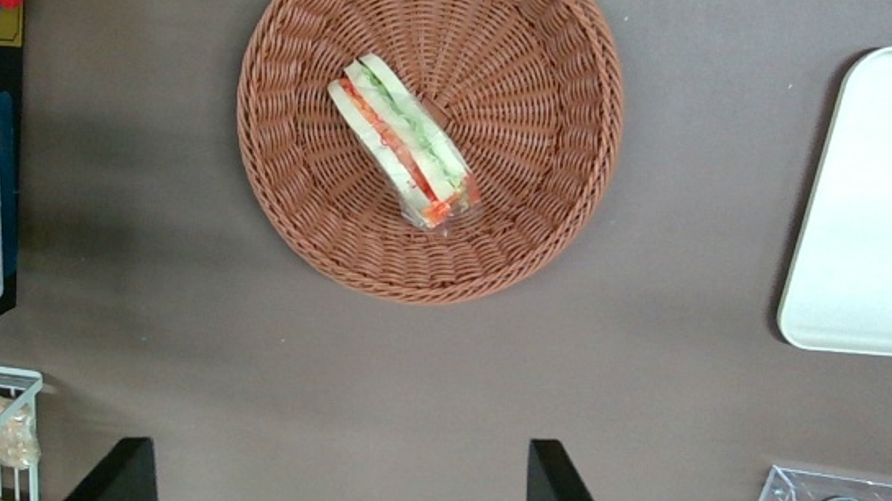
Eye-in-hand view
The horizontal direction the sandwich must move in the image to reach the basket at (554,43) is right.
Vertical direction in the photo, the sandwich to the basket at (554,43): up.
